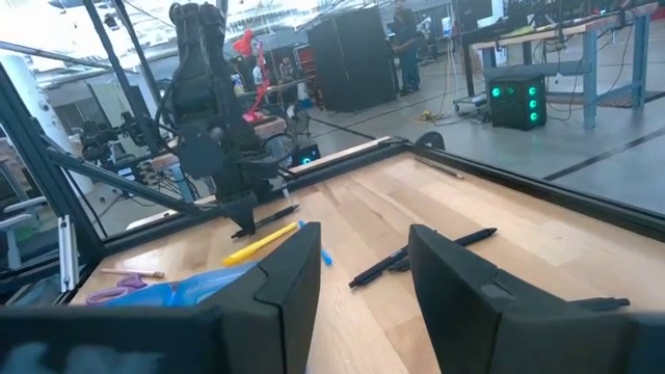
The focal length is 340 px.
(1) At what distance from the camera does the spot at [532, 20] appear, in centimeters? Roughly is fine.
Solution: 321 cm
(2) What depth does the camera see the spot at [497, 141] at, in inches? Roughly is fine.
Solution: 123 in
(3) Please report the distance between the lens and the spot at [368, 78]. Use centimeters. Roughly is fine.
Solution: 481 cm
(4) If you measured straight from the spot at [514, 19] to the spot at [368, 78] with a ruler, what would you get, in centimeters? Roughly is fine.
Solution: 199 cm
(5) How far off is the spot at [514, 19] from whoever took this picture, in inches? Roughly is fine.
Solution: 130 in
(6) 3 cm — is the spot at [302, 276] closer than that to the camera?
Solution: no
